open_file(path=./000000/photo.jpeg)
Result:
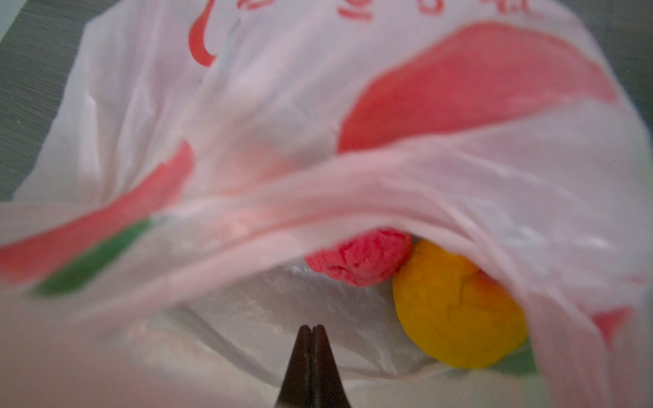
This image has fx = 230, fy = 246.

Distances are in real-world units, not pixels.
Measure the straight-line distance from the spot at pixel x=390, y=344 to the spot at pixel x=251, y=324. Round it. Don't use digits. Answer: Eleven centimetres.
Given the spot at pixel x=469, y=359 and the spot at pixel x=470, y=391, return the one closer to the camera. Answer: The spot at pixel x=469, y=359.
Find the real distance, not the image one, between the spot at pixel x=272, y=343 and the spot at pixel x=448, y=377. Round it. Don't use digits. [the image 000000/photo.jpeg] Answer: Thirteen centimetres.
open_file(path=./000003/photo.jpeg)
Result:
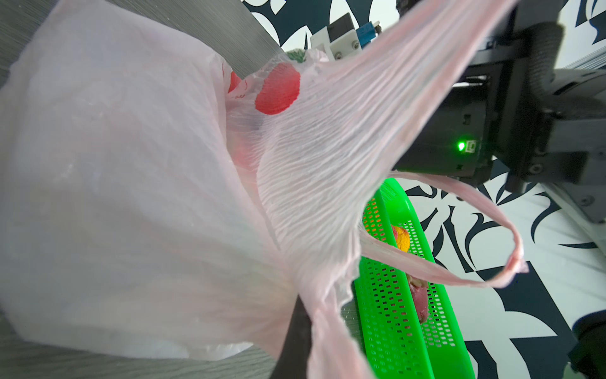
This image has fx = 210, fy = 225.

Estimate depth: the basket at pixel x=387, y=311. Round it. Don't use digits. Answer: Thirty centimetres.
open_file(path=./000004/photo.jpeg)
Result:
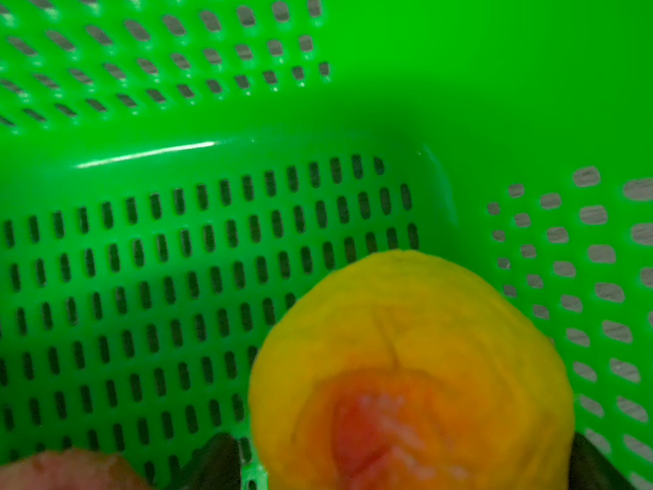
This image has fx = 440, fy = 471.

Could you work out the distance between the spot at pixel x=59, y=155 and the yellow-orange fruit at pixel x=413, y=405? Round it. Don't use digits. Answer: Twelve centimetres.
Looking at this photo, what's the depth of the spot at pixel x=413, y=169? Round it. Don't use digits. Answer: Thirteen centimetres.
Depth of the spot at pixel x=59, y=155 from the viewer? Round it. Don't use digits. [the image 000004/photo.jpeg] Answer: Fourteen centimetres.
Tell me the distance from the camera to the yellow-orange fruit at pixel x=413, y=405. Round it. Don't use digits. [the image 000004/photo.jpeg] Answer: Seven centimetres.
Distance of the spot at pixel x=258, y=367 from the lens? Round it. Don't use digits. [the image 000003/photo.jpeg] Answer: Nineteen centimetres.
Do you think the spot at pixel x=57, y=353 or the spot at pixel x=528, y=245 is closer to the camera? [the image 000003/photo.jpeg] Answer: The spot at pixel x=57, y=353.
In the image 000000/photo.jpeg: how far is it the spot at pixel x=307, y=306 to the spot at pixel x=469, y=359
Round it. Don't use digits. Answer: Eleven centimetres.
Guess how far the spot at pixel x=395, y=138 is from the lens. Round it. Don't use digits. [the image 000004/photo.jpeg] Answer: Thirteen centimetres.
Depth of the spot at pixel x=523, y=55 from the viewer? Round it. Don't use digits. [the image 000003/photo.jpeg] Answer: Eleven centimetres.
